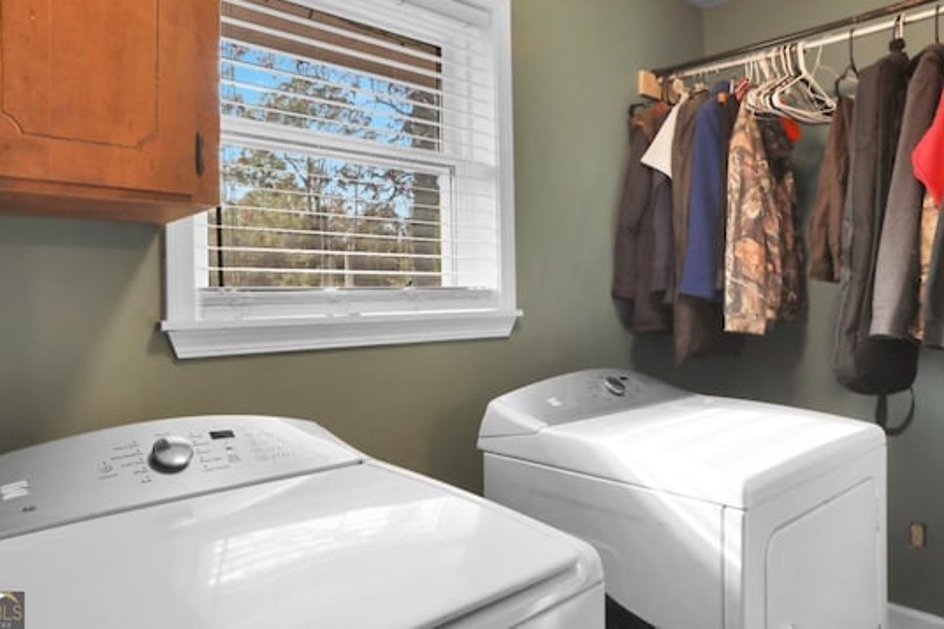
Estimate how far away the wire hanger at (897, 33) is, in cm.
190.9
